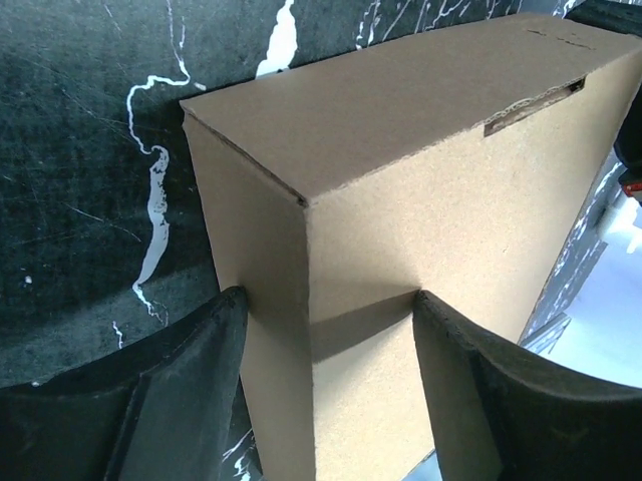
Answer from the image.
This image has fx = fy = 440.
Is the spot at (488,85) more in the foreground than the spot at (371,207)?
No
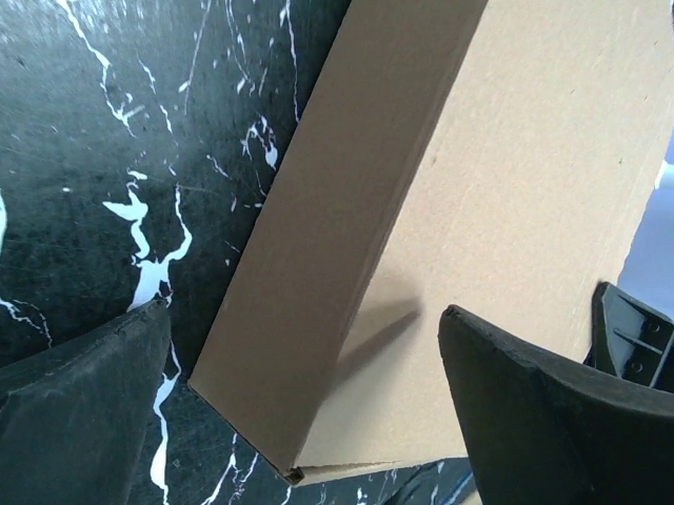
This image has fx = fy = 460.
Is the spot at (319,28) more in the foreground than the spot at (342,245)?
No
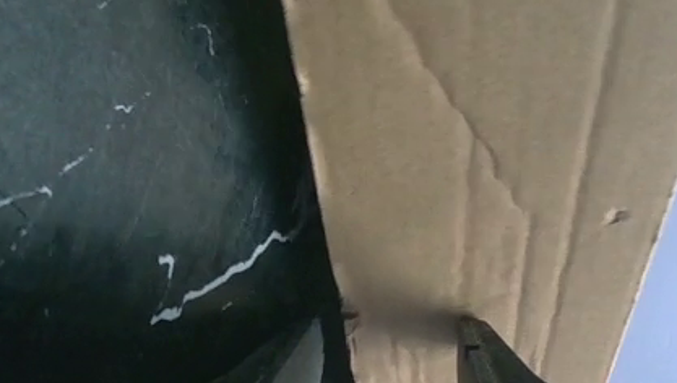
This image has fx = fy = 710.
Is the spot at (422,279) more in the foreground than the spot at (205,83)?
No
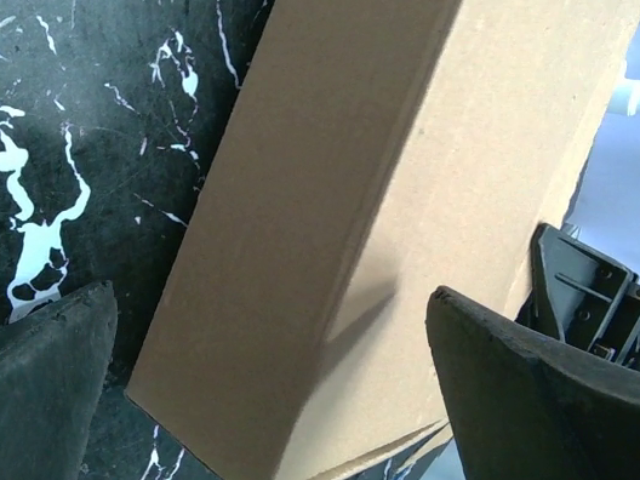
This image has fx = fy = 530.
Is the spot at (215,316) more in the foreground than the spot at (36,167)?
No
